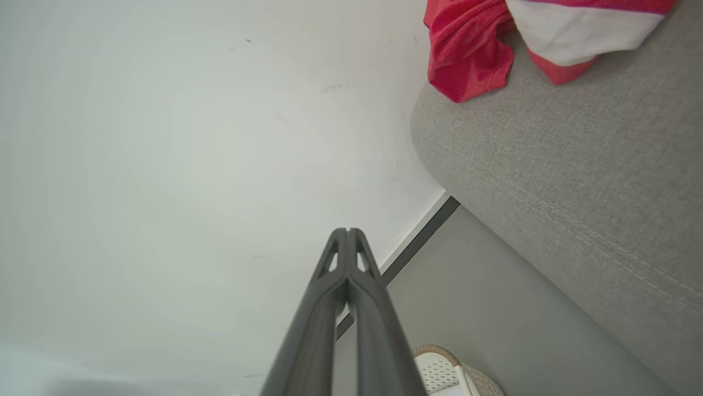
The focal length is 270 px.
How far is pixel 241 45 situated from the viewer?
18.05 inches

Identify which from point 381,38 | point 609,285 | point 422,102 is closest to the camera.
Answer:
point 609,285

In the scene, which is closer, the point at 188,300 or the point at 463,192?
the point at 463,192

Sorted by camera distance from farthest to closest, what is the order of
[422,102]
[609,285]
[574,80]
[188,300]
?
1. [188,300]
2. [422,102]
3. [574,80]
4. [609,285]

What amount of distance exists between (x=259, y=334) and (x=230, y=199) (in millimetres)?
449

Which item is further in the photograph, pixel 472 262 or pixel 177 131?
pixel 472 262

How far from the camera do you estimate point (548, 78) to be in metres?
0.19

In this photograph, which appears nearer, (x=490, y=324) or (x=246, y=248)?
(x=490, y=324)

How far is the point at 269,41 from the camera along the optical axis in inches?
18.20

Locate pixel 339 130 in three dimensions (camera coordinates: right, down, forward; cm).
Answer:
(-2.3, -18.4, 55.5)

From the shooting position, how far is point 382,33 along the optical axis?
48.3cm

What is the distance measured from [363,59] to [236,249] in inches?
19.89

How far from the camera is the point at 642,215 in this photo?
0.13m

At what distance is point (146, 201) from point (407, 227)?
607 millimetres

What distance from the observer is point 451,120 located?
310 millimetres

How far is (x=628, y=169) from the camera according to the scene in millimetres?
142

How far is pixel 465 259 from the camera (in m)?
0.63

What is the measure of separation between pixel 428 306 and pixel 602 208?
0.55 meters

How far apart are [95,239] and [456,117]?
0.77 m

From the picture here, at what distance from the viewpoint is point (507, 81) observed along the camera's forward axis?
0.779ft

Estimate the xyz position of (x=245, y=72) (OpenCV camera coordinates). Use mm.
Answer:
(-190, -266, 479)

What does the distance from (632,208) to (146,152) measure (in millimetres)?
683

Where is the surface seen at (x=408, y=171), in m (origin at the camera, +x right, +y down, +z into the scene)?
(0.137, -0.113, 0.625)
